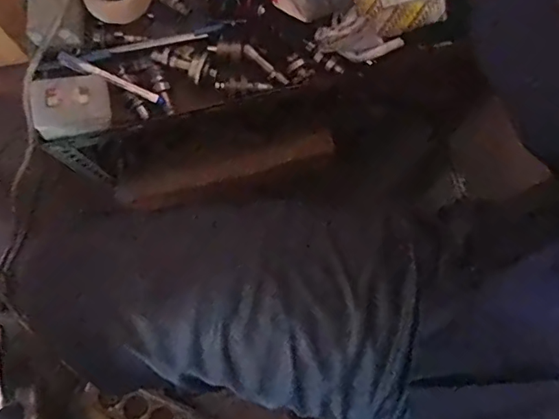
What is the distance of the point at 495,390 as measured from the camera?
28.9 cm

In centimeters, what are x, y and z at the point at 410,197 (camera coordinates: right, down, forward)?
(22.0, -2.1, 83.1)

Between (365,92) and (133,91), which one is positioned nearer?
(133,91)

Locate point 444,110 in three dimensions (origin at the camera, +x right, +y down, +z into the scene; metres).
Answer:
(0.261, -0.158, 0.775)

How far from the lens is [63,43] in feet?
2.015

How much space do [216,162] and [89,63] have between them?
0.895ft

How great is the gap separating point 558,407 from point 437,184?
0.611m

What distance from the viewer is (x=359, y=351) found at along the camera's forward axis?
0.440 metres

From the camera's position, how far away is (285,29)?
2.127 feet

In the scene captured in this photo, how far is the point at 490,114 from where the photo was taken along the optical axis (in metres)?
0.756

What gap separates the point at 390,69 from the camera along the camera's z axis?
2.506 feet

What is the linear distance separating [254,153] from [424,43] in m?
0.317

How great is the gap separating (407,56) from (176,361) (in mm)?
562

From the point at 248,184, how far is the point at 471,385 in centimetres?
56.0

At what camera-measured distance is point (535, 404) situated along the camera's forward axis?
0.253 m

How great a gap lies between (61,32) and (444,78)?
0.549m

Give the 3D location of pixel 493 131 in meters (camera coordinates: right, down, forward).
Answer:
(0.333, -0.123, 0.766)

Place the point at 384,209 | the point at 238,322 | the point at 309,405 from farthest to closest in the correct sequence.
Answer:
1. the point at 384,209
2. the point at 309,405
3. the point at 238,322

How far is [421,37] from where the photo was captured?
0.726 m

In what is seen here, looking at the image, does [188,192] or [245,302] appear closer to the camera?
[245,302]

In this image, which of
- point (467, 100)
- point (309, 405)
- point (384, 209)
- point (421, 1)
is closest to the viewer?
point (309, 405)

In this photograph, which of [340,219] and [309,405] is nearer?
[309,405]

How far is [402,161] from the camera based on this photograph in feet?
2.691
